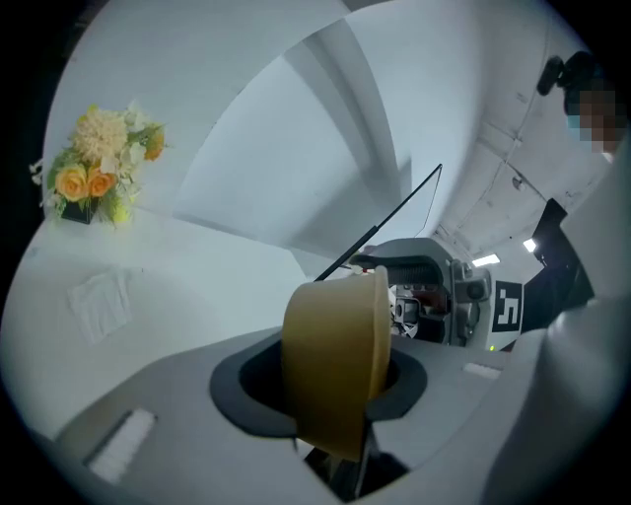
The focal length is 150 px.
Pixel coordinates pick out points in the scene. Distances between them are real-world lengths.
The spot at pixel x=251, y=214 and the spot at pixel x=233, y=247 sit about 272 mm from each other.
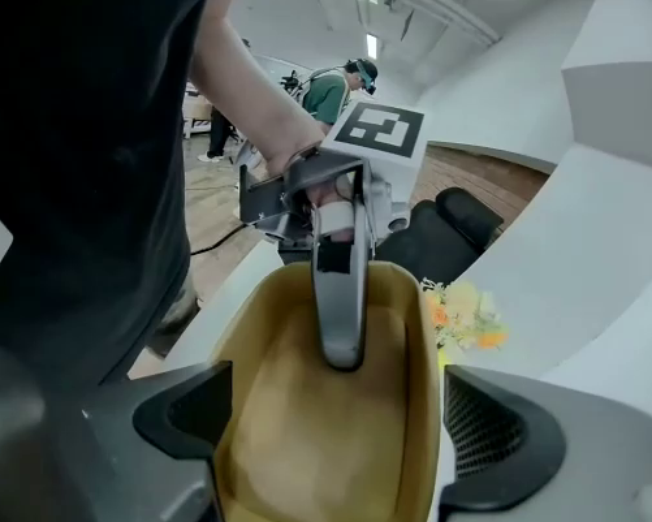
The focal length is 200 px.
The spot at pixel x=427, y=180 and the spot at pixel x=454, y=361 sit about 1913 mm from each other.
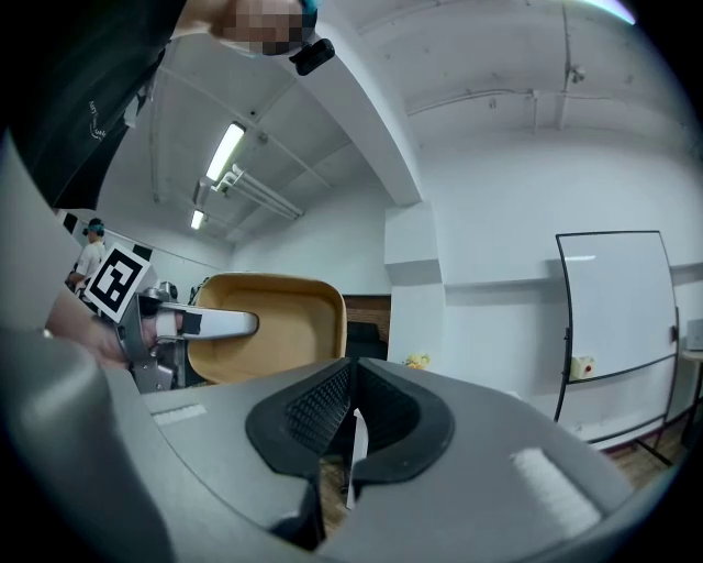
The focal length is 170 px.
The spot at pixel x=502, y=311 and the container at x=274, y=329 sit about 1433 mm from each other.
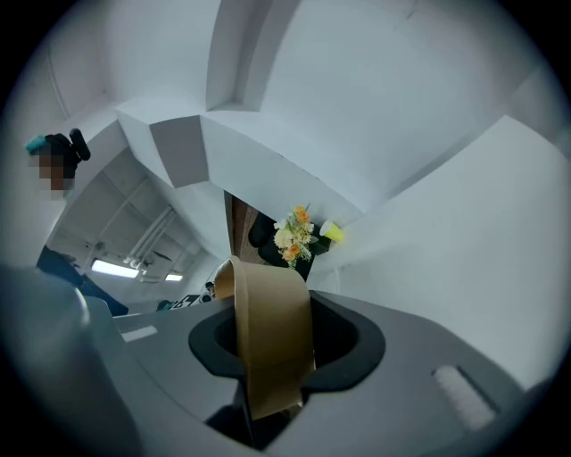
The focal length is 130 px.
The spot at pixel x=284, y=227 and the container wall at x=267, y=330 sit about 362 mm from each other.
